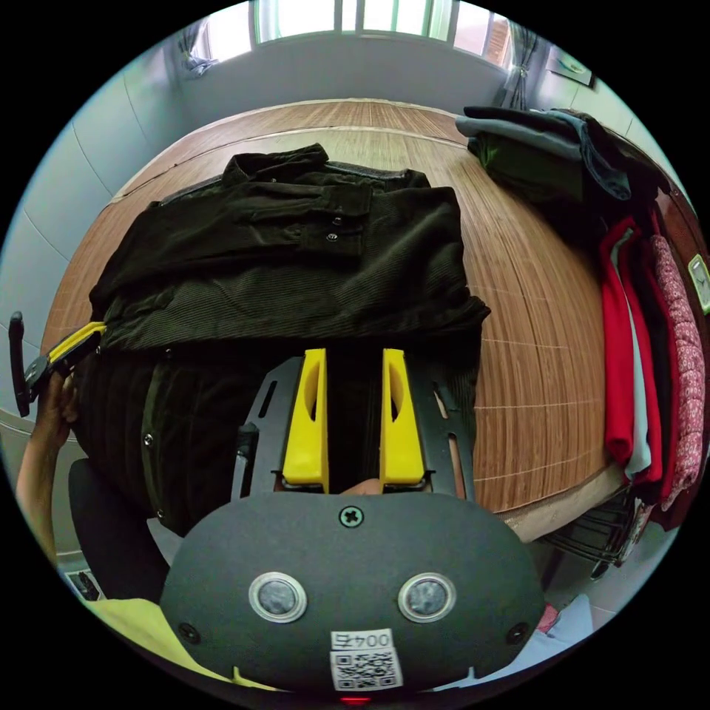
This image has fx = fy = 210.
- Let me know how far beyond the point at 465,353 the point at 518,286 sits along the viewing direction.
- 41 mm behind.
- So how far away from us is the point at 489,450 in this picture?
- About 168 mm.
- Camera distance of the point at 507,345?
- It's 201 mm away.
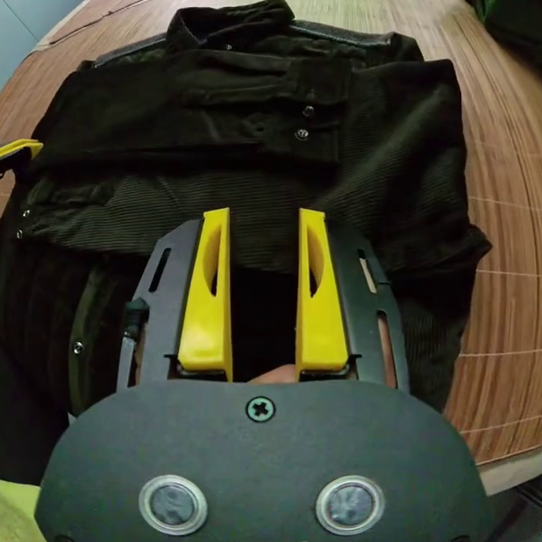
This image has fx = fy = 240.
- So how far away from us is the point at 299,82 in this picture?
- About 197 mm.
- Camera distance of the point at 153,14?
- It's 318 mm away.
